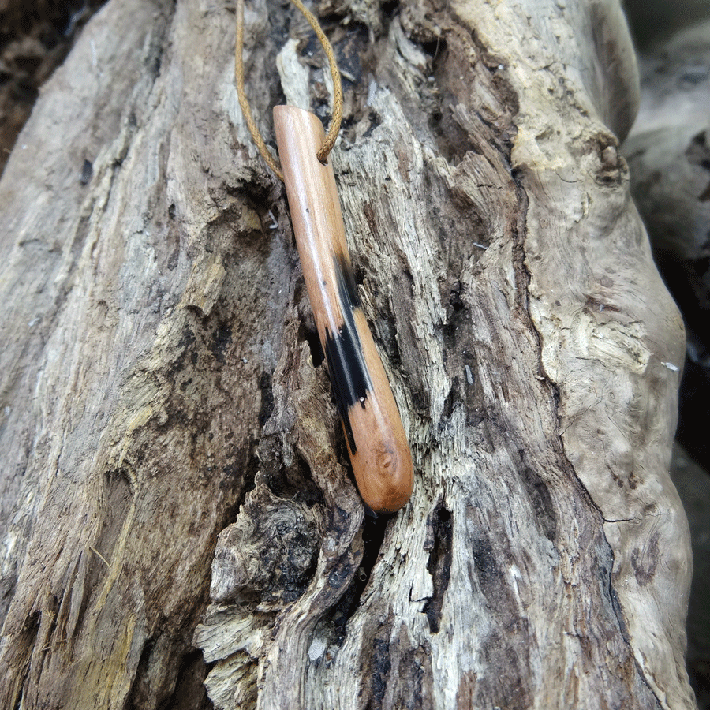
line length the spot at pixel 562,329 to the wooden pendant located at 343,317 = 1.3 in
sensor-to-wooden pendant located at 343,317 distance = 3.9 in
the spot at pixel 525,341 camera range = 3.9 in
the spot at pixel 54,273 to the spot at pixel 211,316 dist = 1.4 in
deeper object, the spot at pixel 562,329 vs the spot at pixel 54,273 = the spot at pixel 54,273
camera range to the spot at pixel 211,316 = 4.3 in
